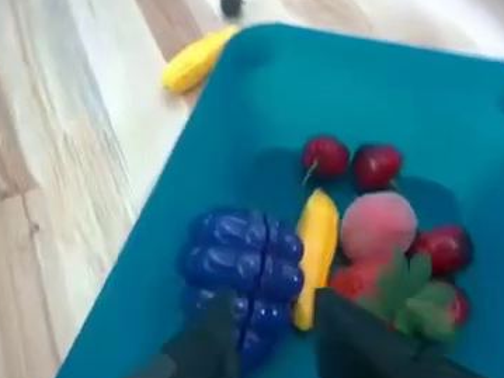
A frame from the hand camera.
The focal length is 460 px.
- the pink ball @ 378,226 width estimate: 1.1 inches
